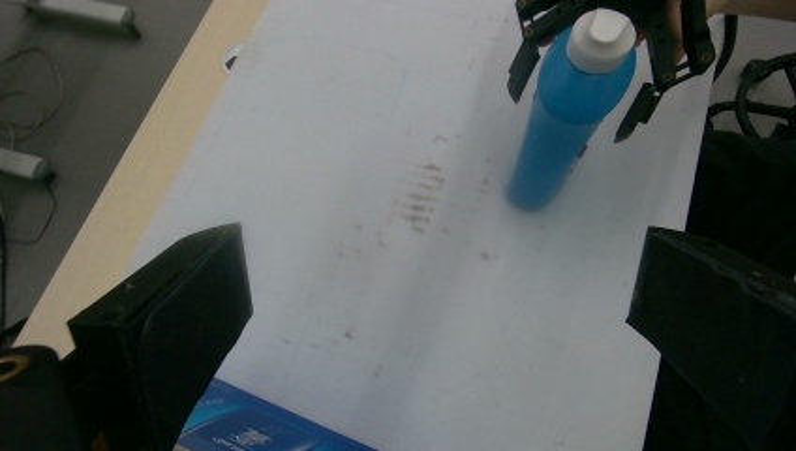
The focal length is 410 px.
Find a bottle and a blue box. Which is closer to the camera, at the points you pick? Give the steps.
Bottle: pixel (586, 70), depth ≈ 22.6 cm
Blue box: pixel (235, 421), depth ≈ 28.9 cm
Depths: 22.6 < 28.9
Answer: bottle
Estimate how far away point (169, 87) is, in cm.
50.4
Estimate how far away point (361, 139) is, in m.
0.431
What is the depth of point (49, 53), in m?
1.416
